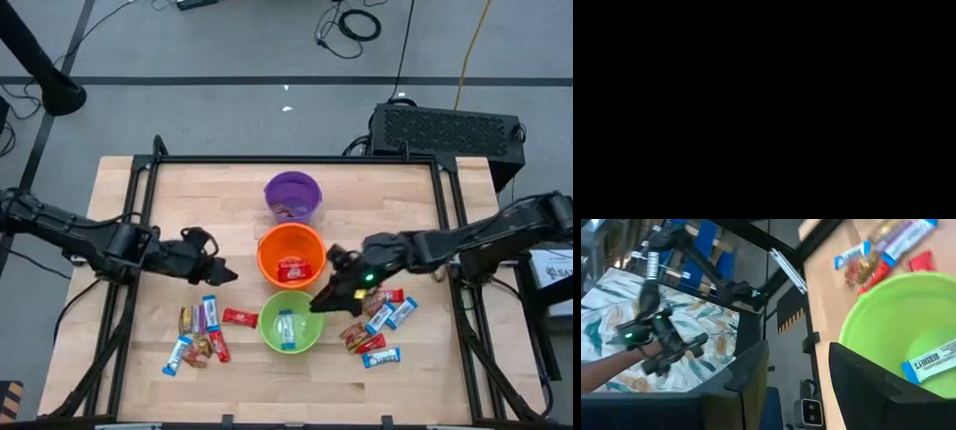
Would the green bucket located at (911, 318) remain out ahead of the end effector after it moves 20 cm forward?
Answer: no
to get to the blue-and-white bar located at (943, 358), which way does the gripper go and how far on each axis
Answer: It's 18.1 cm right, 8.0 cm down and 11.7 cm forward.
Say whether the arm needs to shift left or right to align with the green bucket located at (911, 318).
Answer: It's right for the green bucket located at (911, 318).
